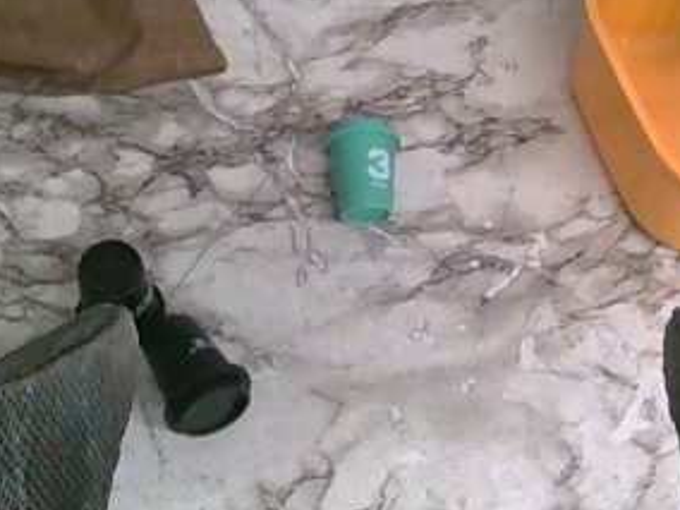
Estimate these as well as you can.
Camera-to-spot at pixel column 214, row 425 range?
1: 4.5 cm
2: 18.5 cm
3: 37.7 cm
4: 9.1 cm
3: 37.7 cm

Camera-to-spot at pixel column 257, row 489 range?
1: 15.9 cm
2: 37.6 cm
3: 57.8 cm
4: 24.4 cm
2: 37.6 cm

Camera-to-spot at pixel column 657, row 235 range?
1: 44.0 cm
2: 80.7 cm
1: 44.0 cm

